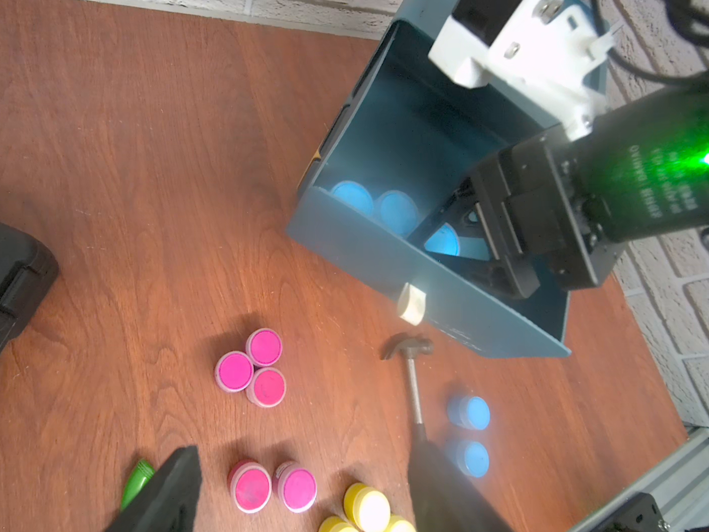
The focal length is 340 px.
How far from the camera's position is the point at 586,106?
7.27 inches

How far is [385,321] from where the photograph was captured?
1.366 ft

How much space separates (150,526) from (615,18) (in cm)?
85.7

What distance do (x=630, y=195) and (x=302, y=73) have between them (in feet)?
1.373

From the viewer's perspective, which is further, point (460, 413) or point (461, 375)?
point (461, 375)

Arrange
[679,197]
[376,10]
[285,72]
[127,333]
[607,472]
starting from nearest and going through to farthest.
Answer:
[679,197] → [127,333] → [285,72] → [607,472] → [376,10]

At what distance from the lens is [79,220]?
292 mm

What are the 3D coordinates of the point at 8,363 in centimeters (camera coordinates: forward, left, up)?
(24.1, 28.5, -7.5)

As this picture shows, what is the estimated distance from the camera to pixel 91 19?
35.4 cm

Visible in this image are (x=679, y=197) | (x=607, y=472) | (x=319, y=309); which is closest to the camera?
(x=679, y=197)

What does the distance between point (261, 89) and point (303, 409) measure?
0.372m

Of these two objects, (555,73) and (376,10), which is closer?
(555,73)

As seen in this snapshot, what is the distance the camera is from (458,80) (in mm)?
214

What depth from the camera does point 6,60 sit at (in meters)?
0.301

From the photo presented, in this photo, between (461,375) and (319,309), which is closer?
(319,309)

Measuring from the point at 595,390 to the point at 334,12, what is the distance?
25.86 inches

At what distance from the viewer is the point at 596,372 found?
0.555 meters

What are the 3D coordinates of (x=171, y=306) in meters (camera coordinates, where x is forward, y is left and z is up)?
(0.310, 0.181, -0.038)

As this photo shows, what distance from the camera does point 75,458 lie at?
247mm

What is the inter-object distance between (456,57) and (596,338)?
1.717ft

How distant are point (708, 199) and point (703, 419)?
672 mm

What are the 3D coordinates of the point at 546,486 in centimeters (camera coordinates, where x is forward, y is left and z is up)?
(45.3, -22.9, -25.2)

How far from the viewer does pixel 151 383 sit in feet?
0.939
